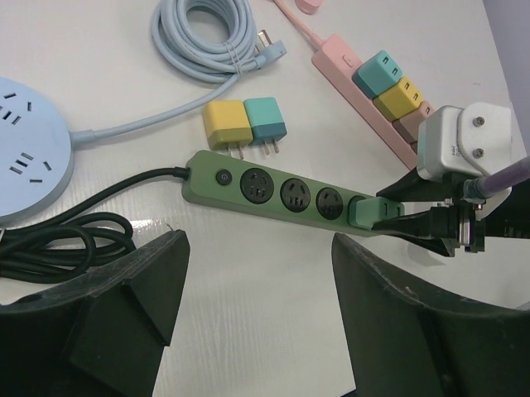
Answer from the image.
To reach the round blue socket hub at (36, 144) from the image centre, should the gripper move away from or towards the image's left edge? Towards
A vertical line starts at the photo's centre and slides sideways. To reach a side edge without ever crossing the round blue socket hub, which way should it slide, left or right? Right
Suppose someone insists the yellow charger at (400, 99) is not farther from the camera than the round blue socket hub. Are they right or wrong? Wrong
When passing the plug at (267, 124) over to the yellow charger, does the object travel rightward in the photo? Yes
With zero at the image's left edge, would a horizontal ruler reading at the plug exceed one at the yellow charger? No
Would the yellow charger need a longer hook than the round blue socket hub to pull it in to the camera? Yes
